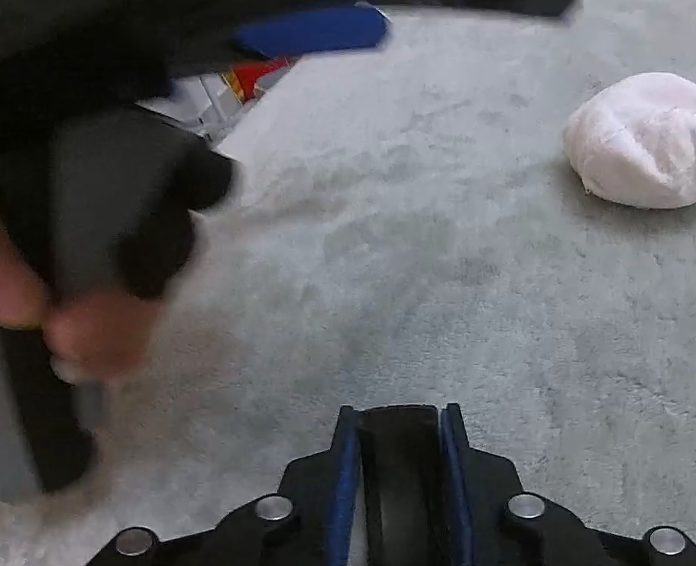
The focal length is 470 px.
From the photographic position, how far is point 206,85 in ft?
4.522

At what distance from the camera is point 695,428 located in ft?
0.320

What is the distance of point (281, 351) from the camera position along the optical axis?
0.164 metres

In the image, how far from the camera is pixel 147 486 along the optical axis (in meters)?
0.141

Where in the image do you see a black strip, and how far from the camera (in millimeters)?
[401,506], 100 millimeters

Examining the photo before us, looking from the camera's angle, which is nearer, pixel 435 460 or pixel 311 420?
pixel 435 460

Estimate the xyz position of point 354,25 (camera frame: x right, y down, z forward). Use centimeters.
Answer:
(0.0, -10.2, 16.7)

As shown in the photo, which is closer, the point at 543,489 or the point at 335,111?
the point at 543,489

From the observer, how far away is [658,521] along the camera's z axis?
0.086 metres

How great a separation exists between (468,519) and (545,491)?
1.64 inches

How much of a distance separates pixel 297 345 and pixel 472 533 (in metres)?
0.102

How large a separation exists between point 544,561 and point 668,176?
13.5cm

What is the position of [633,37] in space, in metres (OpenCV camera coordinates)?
(0.210, -0.191, 0.271)

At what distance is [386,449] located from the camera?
10.9cm

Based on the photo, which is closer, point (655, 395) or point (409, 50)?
point (655, 395)

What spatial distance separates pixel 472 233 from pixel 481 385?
0.219 ft

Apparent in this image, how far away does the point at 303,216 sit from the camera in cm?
21.8

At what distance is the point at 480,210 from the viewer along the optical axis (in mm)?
183
